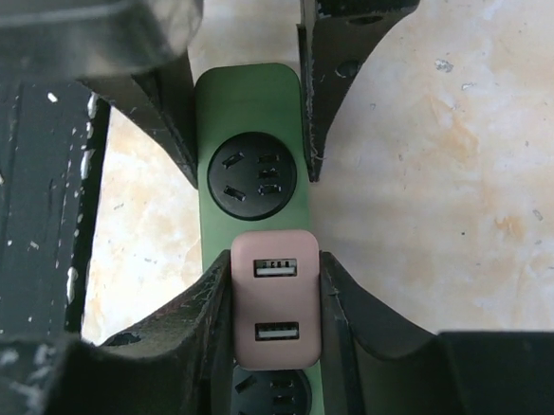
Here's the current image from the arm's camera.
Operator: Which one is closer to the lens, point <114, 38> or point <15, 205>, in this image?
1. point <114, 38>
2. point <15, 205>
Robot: 1
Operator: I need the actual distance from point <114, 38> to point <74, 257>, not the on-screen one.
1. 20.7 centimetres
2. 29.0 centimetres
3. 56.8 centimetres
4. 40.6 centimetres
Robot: 1
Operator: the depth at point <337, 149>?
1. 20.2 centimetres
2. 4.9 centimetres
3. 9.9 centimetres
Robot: 1
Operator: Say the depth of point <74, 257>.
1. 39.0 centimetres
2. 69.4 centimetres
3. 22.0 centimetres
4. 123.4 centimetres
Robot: 3
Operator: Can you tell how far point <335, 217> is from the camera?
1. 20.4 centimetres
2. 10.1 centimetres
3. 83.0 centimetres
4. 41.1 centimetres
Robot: 1
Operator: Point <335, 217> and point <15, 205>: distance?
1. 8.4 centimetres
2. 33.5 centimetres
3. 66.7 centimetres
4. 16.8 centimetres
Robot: 4
